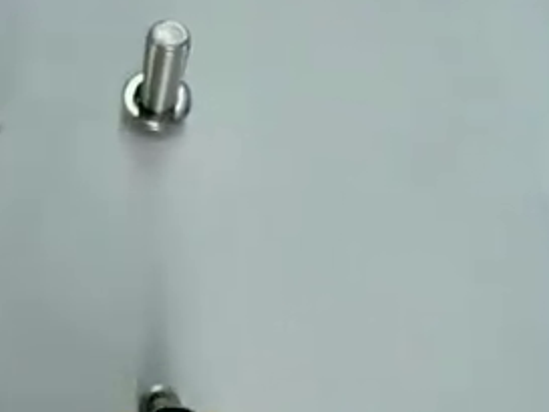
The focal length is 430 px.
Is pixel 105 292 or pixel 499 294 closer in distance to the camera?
pixel 105 292

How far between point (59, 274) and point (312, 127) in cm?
16.6

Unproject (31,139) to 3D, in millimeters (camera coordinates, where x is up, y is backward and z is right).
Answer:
(37, -195, -124)

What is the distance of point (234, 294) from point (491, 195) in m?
0.219

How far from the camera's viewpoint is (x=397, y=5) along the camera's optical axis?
341mm

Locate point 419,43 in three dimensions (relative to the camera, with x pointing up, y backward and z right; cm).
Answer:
(13.5, -33.0, 12.9)

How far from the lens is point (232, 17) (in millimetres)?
268

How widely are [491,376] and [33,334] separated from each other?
284mm

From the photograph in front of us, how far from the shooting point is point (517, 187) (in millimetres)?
319

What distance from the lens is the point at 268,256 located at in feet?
0.719

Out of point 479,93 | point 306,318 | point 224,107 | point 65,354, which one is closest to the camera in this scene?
point 65,354

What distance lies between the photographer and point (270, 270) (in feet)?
0.712

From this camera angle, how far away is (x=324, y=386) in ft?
0.682

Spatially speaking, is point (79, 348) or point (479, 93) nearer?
point (79, 348)

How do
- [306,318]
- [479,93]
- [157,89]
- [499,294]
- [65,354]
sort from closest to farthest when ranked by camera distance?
[65,354] < [157,89] < [306,318] < [499,294] < [479,93]

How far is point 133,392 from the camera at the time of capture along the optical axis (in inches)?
6.85

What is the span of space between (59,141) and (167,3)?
12.4cm

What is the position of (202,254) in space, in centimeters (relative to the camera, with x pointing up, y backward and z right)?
(-2.4, -20.7, -3.5)

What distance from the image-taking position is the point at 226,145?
23.2 cm

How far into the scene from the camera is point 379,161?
26.7 centimetres

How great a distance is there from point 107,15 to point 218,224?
15.2cm

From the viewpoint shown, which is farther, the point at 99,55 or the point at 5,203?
the point at 99,55

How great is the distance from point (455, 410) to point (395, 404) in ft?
0.173
